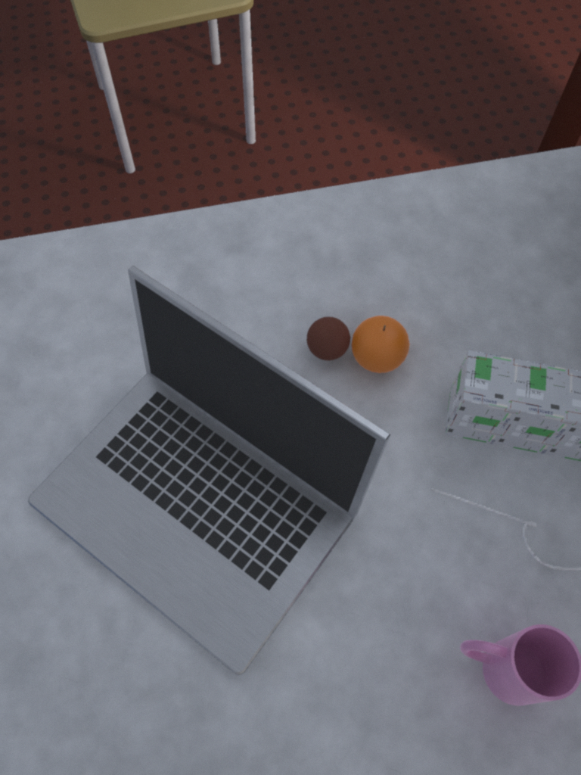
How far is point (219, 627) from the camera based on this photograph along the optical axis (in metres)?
0.744

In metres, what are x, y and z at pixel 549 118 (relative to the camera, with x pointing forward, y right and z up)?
(2.193, 0.823, 0.855)

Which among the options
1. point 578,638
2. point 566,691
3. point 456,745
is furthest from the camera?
point 578,638

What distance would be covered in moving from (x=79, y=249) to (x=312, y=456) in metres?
0.487

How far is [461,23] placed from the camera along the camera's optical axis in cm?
240.1

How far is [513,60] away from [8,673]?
2358mm

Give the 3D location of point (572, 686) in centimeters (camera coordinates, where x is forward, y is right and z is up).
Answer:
(64.1, 26.2, -27.7)

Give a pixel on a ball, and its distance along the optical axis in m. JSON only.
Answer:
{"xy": [328, 338], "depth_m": 0.864}

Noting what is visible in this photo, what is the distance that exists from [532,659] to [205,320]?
50.0 centimetres

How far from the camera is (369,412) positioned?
876 mm

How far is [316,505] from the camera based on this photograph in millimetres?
807

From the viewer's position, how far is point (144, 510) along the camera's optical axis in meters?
0.803

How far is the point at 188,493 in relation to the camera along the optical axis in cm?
81.2

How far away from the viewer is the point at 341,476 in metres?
0.743

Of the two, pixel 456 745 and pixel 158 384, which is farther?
pixel 158 384

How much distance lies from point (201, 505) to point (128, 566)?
104 millimetres

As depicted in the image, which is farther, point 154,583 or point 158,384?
point 158,384

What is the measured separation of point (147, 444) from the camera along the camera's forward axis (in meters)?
0.839
